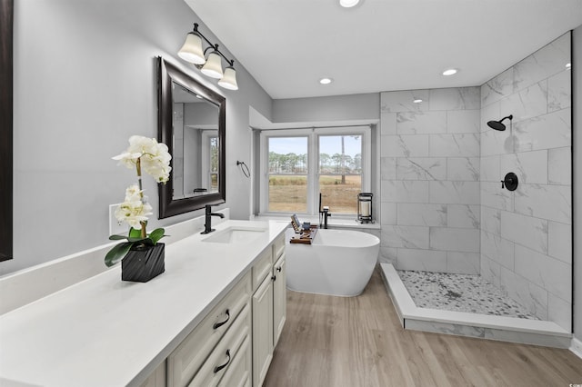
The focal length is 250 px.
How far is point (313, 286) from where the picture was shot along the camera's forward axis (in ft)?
9.19

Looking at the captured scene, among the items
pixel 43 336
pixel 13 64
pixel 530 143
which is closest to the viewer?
pixel 43 336

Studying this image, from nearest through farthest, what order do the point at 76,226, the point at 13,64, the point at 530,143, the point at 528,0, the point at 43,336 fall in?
the point at 43,336 → the point at 13,64 → the point at 76,226 → the point at 528,0 → the point at 530,143

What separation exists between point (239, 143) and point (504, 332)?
2812mm

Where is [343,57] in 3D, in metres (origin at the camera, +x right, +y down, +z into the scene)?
(0.49, -1.28, 2.35)

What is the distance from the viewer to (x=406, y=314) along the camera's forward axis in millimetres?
2172

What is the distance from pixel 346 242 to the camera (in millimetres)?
3354

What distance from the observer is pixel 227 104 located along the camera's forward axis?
7.20 feet

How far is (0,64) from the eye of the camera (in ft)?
2.36

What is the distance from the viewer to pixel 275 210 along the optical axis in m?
4.19

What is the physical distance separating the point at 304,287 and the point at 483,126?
9.56 feet

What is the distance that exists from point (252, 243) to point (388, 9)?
1774 mm

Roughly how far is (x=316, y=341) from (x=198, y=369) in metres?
1.47

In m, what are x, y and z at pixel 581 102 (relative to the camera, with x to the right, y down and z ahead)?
(2.19, -0.69, 1.88)

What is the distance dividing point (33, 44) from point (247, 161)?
6.35ft

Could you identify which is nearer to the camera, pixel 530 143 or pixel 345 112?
pixel 530 143

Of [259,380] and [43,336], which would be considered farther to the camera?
[259,380]

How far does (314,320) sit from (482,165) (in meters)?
2.73

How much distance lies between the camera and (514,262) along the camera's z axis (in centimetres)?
255

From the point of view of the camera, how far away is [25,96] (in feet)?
2.61

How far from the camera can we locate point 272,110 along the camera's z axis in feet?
11.9

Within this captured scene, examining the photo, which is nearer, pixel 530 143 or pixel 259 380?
pixel 259 380

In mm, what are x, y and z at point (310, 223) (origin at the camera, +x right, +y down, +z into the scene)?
(278, 420, 3541)
